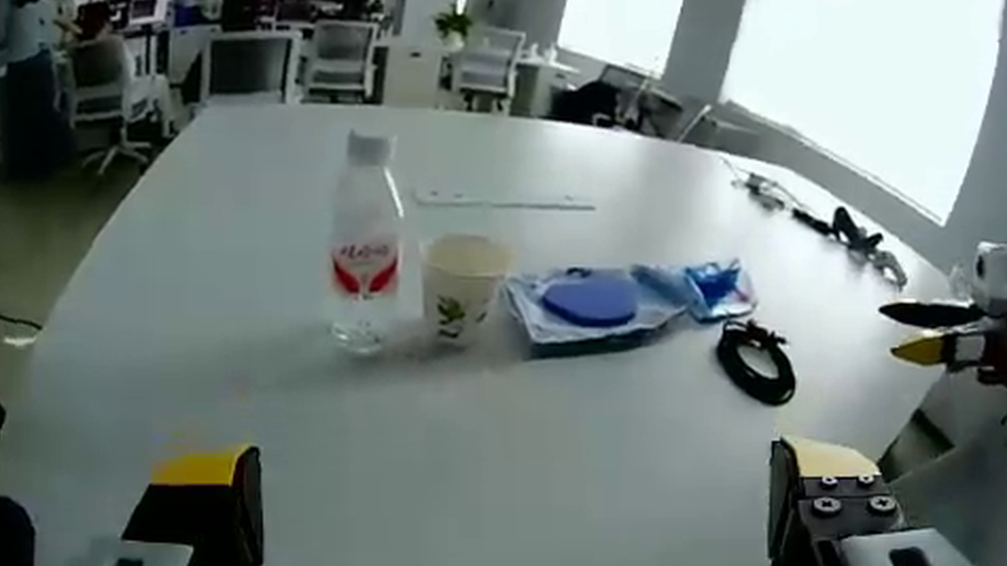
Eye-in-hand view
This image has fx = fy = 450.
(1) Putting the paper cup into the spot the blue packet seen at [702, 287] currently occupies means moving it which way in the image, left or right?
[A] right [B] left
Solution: A
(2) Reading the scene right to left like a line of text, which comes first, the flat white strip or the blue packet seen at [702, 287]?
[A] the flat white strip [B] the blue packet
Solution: B
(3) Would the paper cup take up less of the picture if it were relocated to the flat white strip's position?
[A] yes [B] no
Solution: A
